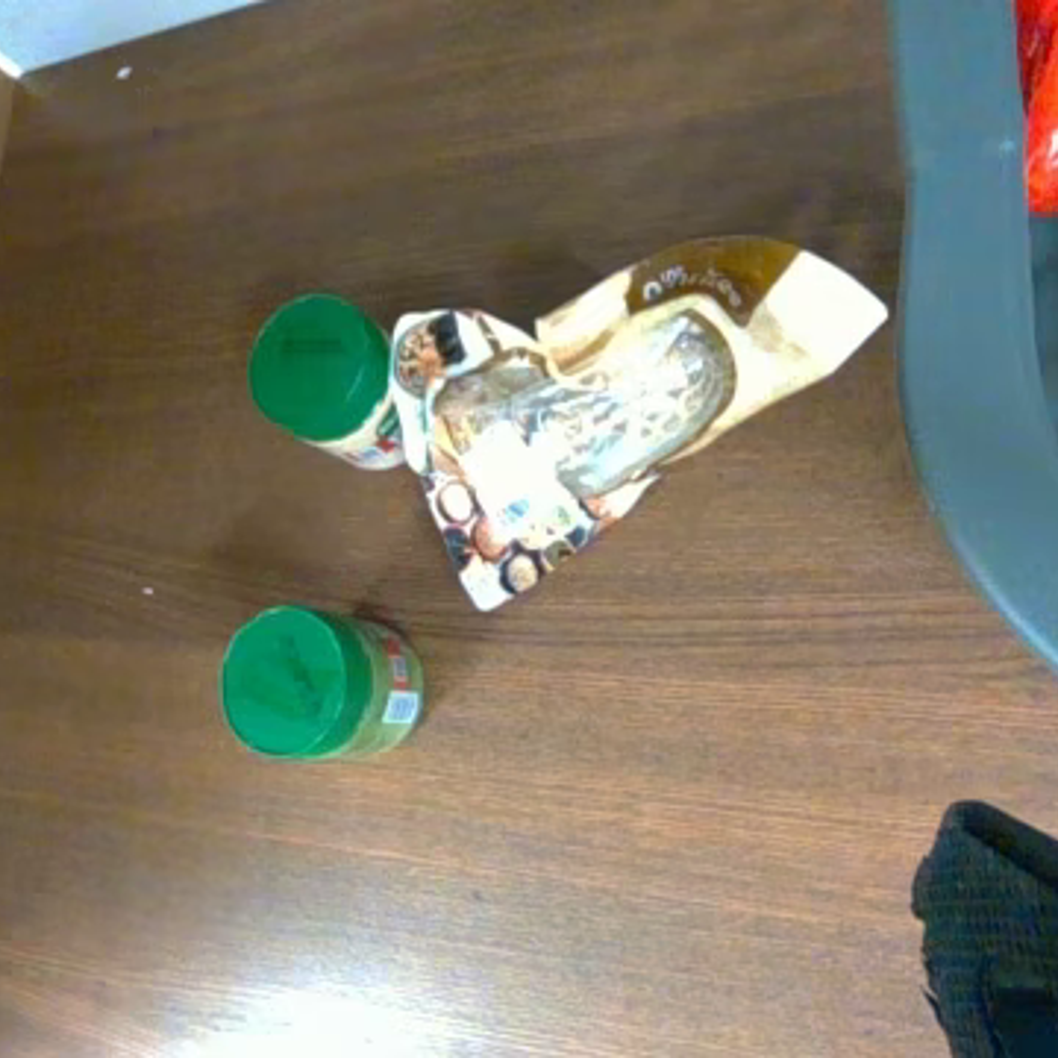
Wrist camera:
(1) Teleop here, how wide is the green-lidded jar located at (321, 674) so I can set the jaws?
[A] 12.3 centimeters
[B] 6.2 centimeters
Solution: [B]
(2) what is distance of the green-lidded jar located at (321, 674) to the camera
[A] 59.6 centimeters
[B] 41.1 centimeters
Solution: [B]
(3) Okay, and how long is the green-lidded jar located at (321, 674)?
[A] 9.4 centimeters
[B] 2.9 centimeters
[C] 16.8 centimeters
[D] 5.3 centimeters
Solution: [A]
